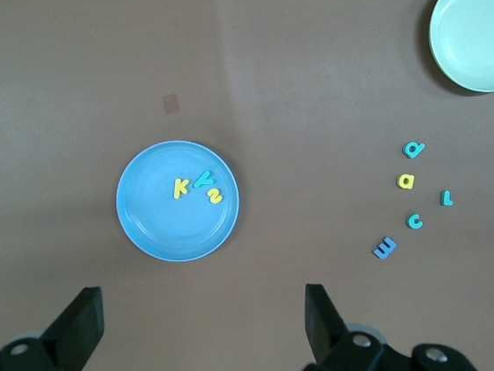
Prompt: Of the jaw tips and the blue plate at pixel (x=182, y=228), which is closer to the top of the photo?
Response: the blue plate at pixel (x=182, y=228)

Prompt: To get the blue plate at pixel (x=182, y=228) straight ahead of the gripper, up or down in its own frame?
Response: down

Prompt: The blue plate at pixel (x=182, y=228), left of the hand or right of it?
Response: left

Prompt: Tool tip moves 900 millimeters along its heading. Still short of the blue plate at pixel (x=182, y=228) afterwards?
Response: no

